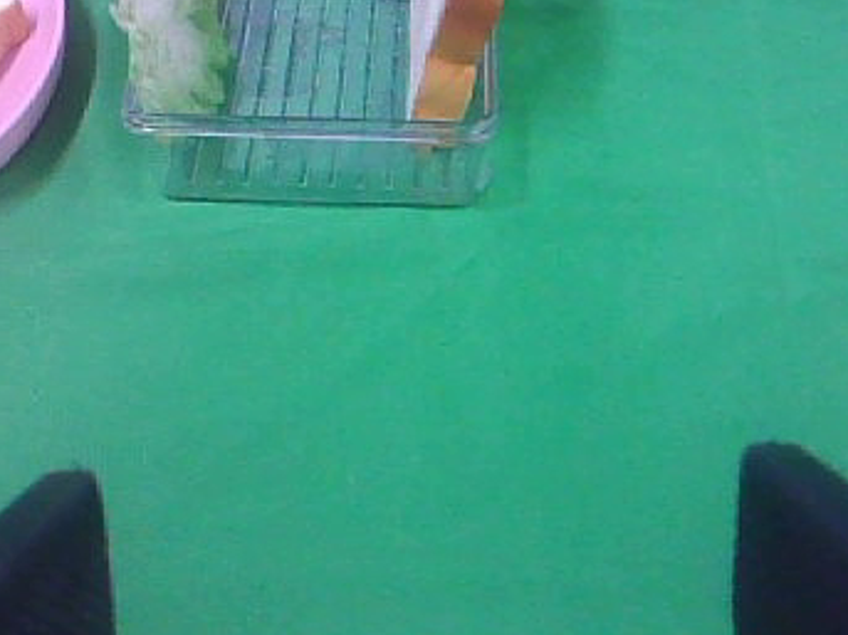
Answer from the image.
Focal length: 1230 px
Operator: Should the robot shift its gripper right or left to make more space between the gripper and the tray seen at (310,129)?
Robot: right
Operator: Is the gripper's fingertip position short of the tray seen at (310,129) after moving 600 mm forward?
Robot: no
